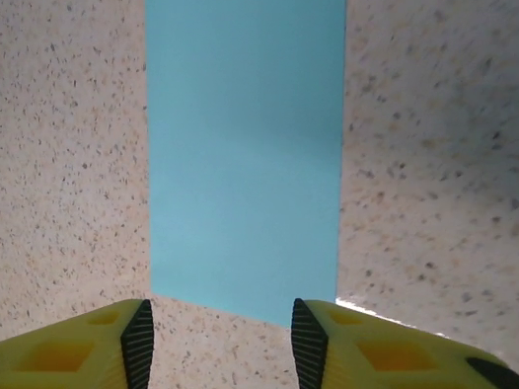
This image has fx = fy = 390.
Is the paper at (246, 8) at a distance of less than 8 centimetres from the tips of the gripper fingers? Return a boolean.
False
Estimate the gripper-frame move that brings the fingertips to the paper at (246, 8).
Right 1.0 centimetres, up 6.3 centimetres, forward 10.5 centimetres
